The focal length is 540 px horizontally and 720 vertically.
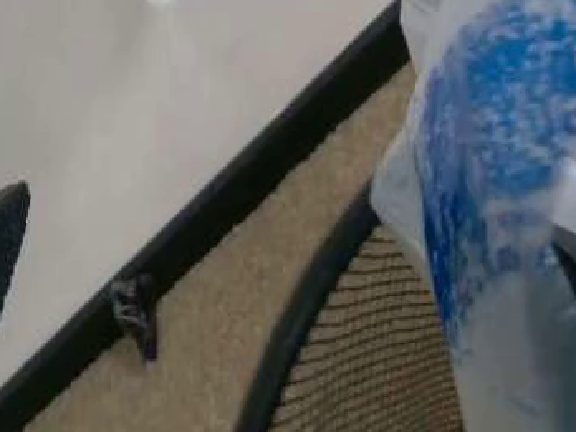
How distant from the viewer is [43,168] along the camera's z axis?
38.3cm

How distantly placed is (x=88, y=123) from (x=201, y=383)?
188mm

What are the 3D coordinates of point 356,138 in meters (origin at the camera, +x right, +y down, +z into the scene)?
(0.059, -0.052, 0.490)

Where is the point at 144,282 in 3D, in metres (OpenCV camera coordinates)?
(-0.129, 0.045, 0.475)

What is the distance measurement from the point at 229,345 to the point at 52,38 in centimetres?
23.5

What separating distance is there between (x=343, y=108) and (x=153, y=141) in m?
0.173

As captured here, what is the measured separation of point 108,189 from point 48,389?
178mm

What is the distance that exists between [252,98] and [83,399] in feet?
0.863

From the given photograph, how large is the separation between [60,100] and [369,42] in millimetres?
257

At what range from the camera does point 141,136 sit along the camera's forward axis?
41.2 centimetres

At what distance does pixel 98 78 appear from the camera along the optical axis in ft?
1.215

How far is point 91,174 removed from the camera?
0.407 metres

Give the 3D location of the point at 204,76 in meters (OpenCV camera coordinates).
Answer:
(-0.065, -0.081, 0.413)

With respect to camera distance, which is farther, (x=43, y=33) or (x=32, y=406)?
(x=32, y=406)

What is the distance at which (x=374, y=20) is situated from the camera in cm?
46.7

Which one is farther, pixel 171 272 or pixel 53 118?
pixel 171 272

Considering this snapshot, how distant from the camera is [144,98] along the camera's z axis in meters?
0.397

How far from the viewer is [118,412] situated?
469 millimetres

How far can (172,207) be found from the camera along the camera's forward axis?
464 mm

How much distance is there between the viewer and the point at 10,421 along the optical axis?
1.601 ft

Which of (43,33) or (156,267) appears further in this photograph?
(156,267)
